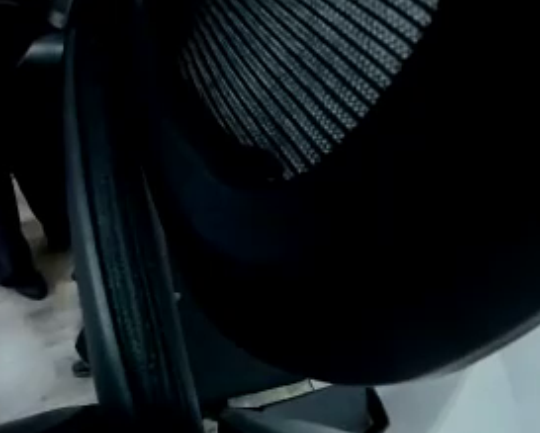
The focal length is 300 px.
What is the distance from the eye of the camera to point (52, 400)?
0.646 meters

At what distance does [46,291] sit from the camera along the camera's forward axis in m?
0.808

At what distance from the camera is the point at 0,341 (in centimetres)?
63.6

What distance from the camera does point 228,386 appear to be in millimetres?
590

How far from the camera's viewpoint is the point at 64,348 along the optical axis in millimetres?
751

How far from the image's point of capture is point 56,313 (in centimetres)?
79.3
